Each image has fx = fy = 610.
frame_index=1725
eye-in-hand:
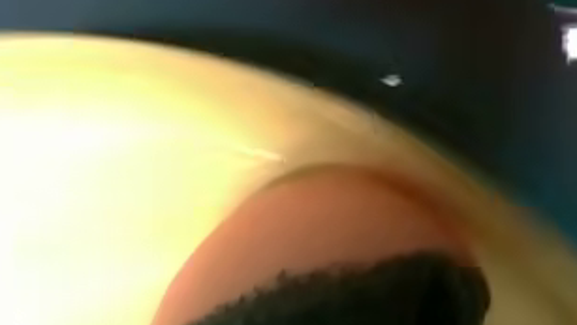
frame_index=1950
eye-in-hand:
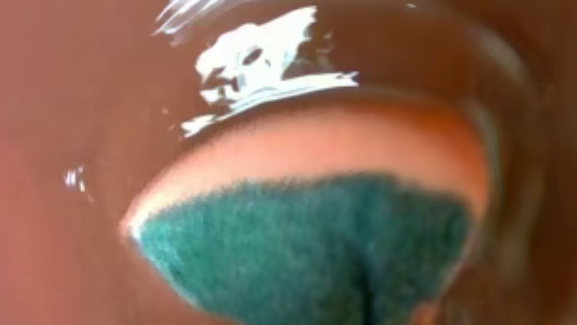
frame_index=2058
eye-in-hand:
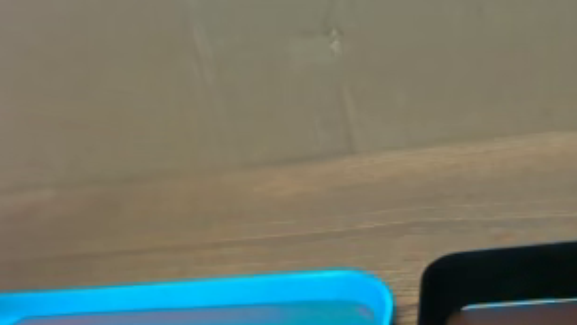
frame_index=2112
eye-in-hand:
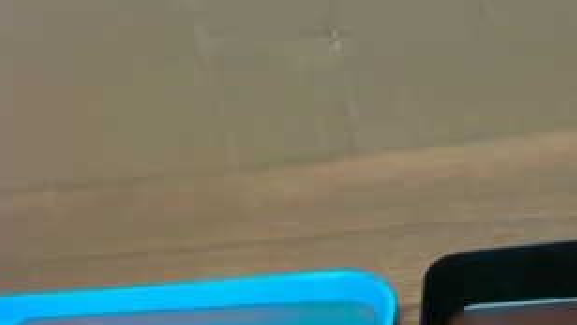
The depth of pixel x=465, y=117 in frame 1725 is 9.2 cm.
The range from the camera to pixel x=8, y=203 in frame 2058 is 77.8 cm.
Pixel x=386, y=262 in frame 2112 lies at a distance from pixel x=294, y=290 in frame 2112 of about 7.3 cm.
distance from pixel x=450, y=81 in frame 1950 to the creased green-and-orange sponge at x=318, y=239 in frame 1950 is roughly 3.4 cm
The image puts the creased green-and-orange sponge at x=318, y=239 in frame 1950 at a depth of 8.2 cm.
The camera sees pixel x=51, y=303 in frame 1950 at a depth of 11.6 cm.
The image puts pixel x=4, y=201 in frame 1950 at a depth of 11.2 cm.
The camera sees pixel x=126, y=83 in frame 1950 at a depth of 10.3 cm.
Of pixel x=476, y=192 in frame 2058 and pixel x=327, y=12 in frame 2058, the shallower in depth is pixel x=476, y=192 in frame 2058.
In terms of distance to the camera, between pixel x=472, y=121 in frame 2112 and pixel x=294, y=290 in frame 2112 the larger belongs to pixel x=472, y=121 in frame 2112.
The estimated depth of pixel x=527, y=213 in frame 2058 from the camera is 45.8 cm.
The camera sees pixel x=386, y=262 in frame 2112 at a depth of 45.1 cm.
